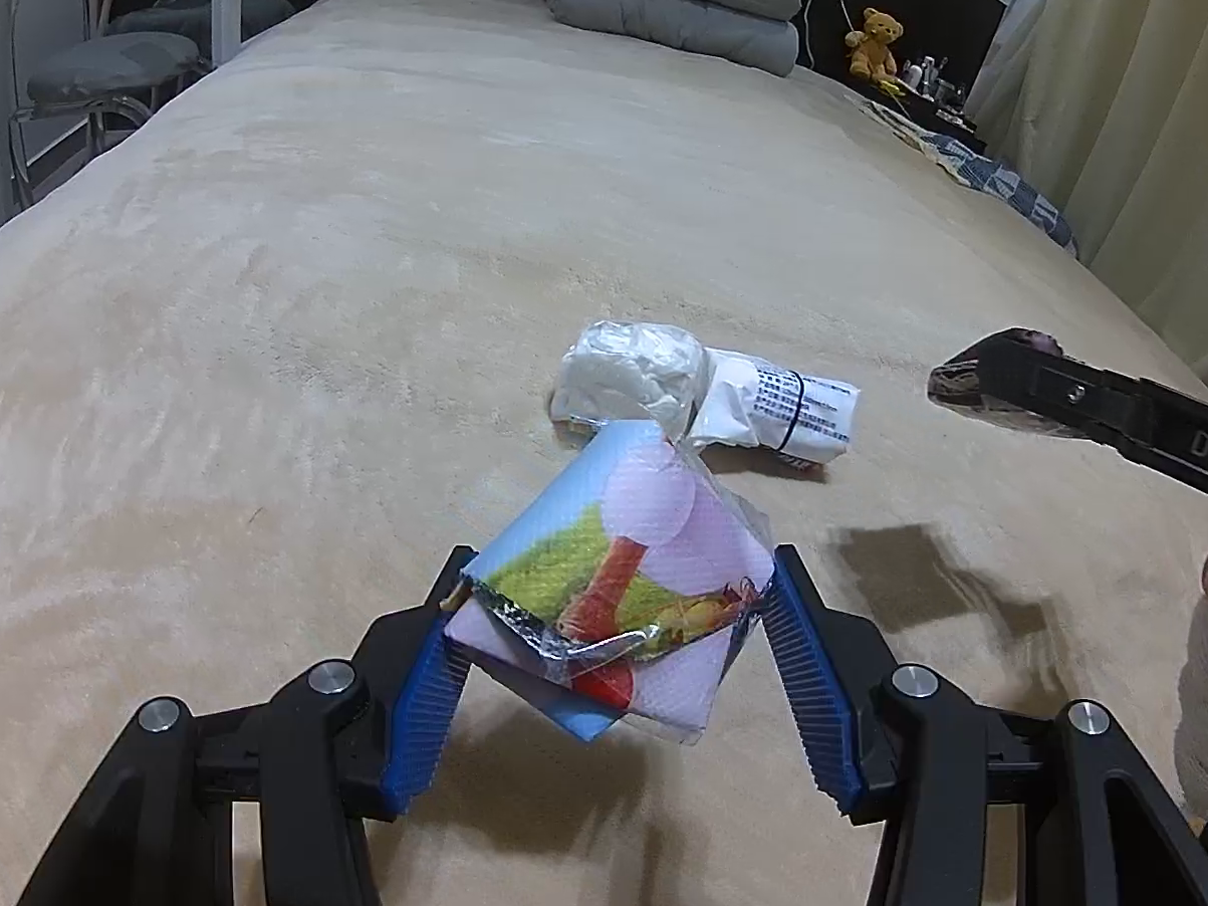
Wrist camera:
Query: If you nudge a selection box from the teddy bear to the crumpled white tissue on this image using arrow keys, do you press left or right?
Result: left
Query: If this shot were displayed unmirrored, unlike a selfie preview, is the crumpled white tissue on the left or right of the teddy bear?
Result: left
Query: Laying a cloth over one half of the frame, right or left, which half leaves the dark red wrapper uncovered?
Result: left
Query: If the left and right halves of the photo were swapped, would the dark red wrapper end up in the right half?
Result: no
Query: If a background remover erased everything farther away than the nearer of the teddy bear and the dark red wrapper, would the teddy bear be erased?
Result: yes
